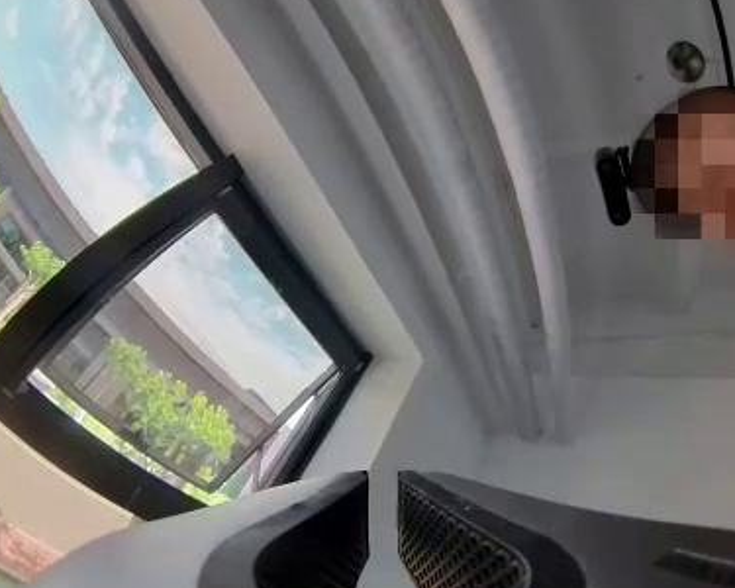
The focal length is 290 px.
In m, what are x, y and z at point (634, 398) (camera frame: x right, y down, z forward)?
(1.555, 0.571, 1.282)

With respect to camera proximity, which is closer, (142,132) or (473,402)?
(142,132)

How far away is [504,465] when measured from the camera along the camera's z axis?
4.659 ft

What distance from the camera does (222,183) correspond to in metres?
0.79

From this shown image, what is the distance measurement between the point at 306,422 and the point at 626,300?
2.40m

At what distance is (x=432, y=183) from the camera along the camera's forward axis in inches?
32.70

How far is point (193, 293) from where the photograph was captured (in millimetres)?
810

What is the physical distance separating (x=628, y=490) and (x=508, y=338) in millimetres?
1070

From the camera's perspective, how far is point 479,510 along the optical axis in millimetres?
66

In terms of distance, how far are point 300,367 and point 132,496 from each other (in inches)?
27.49

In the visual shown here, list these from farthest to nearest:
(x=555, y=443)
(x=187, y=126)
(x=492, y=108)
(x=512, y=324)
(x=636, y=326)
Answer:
1. (x=636, y=326)
2. (x=555, y=443)
3. (x=512, y=324)
4. (x=187, y=126)
5. (x=492, y=108)

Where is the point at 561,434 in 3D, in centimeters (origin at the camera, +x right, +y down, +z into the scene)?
(105.2, 73.8, 129.9)

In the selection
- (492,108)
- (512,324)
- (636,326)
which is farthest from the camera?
(636,326)

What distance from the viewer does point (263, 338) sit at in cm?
98.1

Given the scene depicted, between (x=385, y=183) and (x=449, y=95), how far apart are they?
1.060 ft

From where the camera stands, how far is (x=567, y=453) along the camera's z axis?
1.28m

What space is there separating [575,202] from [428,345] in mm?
1482

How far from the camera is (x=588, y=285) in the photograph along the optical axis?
1.93 meters

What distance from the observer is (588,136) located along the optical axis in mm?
1387

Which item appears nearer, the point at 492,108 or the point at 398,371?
the point at 492,108

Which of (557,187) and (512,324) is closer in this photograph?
(512,324)

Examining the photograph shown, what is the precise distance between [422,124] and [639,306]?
2.21 metres

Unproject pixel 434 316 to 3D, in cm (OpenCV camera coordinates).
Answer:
(26.3, 8.7, 114.4)
